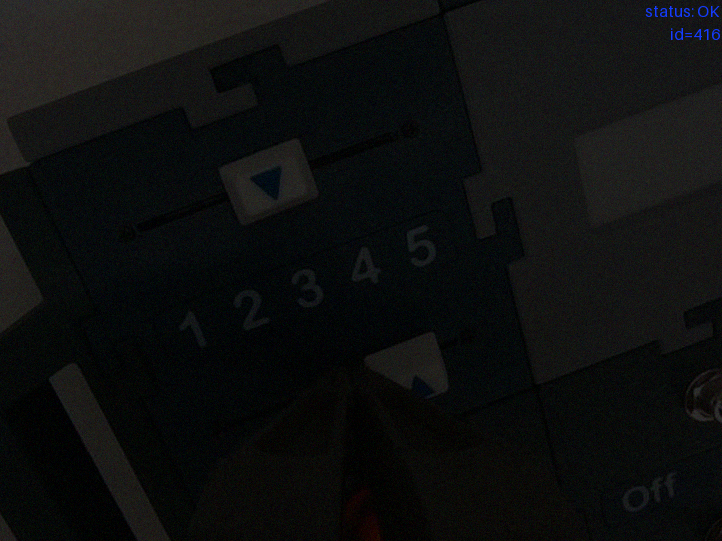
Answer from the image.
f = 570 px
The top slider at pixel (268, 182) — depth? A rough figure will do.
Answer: about 0.12 metres
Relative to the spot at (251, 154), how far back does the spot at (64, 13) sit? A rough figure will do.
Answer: about 0.06 metres
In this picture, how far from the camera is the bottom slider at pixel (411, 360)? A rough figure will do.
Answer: about 0.14 metres
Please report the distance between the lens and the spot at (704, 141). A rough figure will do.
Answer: about 0.15 metres
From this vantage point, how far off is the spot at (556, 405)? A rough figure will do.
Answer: about 0.16 metres
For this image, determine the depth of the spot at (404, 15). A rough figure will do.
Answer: about 0.13 metres
